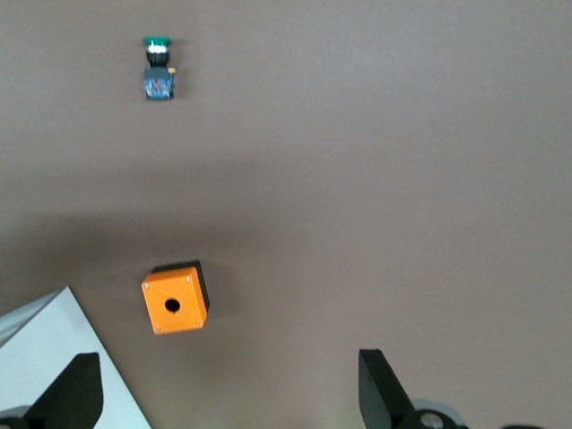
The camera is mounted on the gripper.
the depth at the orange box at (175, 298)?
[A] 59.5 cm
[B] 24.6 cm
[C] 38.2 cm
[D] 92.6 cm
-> A
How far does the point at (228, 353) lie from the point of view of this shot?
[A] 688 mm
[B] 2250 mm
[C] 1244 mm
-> A
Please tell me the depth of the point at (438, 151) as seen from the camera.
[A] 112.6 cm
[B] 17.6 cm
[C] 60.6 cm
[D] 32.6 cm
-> C
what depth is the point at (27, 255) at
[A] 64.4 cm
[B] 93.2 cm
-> A
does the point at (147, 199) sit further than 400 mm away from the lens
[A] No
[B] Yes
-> B
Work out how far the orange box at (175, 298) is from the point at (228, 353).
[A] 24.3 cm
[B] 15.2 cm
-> B
